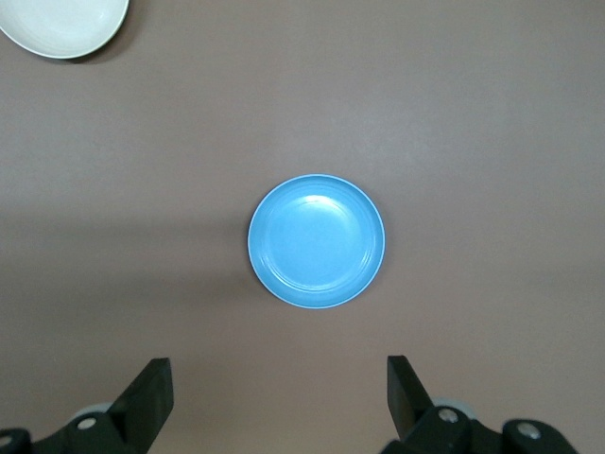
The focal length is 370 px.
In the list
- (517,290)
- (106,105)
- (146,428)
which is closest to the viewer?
(146,428)

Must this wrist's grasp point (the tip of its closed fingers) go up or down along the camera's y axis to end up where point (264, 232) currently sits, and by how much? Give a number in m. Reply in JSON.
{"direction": "up", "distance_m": 0.054}

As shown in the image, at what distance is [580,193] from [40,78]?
80.5cm

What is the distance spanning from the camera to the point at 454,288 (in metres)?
0.560

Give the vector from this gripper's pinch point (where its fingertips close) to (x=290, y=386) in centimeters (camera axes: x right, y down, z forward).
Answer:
(-1.2, 19.2, 41.8)

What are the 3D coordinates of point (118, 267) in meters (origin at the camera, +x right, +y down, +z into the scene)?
(-0.284, 0.059, 0.555)

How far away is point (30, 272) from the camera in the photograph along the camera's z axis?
0.556 m

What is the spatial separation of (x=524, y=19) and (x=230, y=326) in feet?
2.022

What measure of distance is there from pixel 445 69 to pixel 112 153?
0.496 m

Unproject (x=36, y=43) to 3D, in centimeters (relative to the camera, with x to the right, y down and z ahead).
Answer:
(-36.7, -25.3, 49.7)

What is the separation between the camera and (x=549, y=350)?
57.4 centimetres

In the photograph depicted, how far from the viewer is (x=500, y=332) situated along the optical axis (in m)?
0.569

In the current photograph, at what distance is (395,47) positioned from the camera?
511 mm

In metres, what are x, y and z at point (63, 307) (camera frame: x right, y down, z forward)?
(-0.374, 0.123, 0.563)

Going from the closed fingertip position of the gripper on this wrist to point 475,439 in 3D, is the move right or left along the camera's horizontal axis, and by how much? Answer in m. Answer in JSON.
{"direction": "right", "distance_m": 0.057}

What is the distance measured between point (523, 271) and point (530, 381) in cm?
18.3

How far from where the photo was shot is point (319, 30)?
508mm

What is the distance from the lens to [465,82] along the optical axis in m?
0.518

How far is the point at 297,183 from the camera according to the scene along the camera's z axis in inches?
20.59

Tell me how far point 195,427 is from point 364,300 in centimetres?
34.7

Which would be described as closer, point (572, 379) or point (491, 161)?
point (491, 161)

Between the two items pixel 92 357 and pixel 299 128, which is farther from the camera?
pixel 92 357

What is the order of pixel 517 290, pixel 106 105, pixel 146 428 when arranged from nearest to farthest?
pixel 146 428
pixel 106 105
pixel 517 290

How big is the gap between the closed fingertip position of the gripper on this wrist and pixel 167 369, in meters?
0.048

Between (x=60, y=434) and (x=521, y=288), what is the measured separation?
61.1cm

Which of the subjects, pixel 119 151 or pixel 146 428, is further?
pixel 119 151

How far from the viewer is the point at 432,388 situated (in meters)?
0.582
